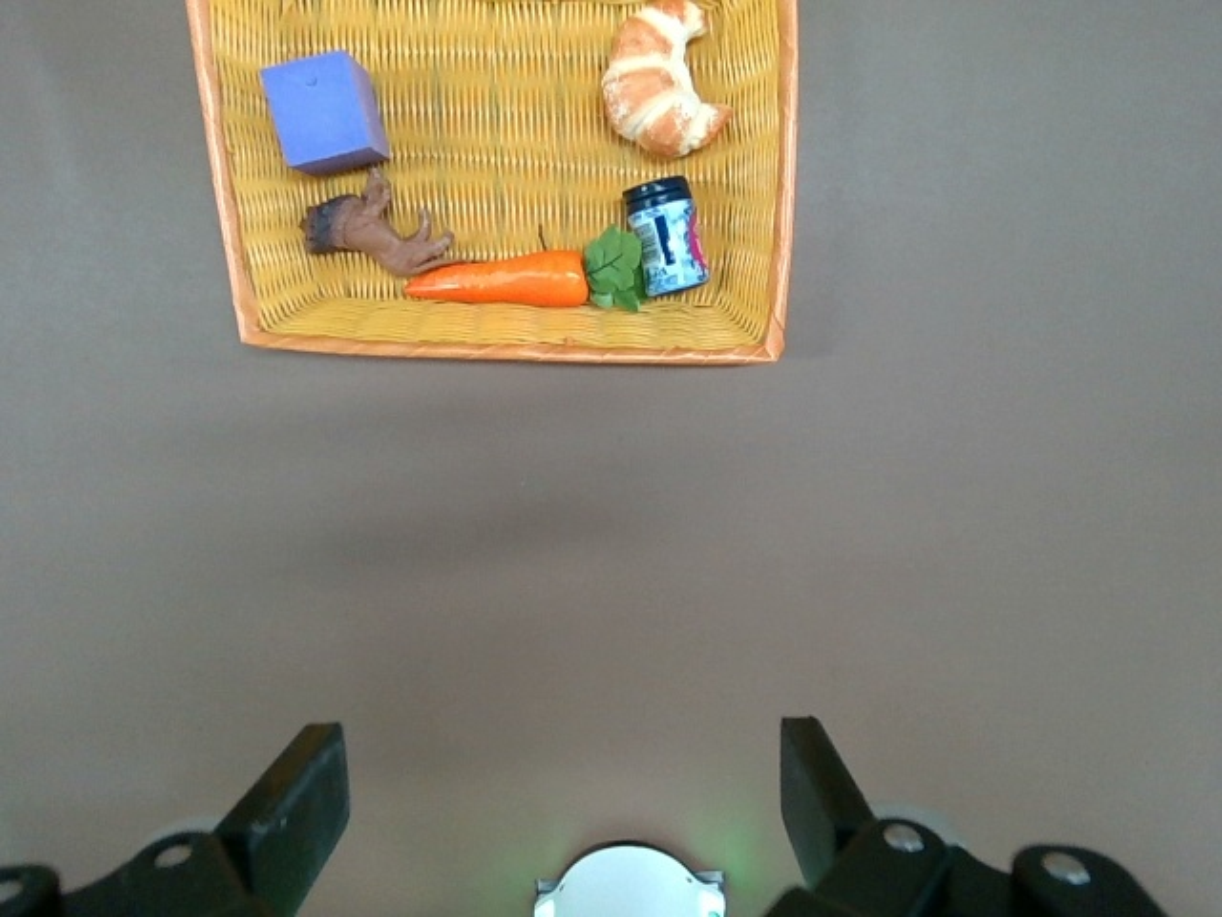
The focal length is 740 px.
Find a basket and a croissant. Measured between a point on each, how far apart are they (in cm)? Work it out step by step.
Basket: pixel (506, 148), depth ≈ 55.6 cm
Croissant: pixel (655, 109), depth ≈ 50.6 cm
Offset across the image ≈ 11.0 cm
Depth offset = 55.6 - 50.6 = 5.0 cm
Straight-line distance = √(offset across the image² + depth offset²) = √(11.0² + 5.0²) = 12.1 cm
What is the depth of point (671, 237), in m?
0.530
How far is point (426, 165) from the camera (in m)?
0.559
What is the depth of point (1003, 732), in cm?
66.7
